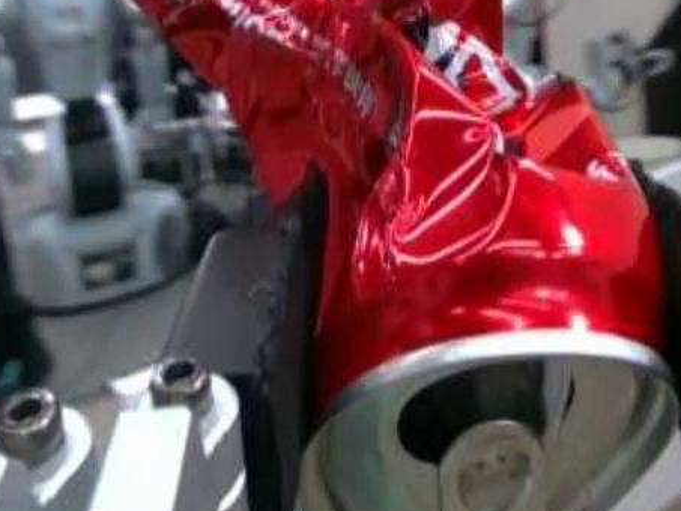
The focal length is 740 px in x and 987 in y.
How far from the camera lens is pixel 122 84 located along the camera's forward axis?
2606 mm

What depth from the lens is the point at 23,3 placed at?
2351 mm

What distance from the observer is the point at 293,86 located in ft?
0.391

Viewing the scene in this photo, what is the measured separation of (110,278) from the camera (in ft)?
7.995
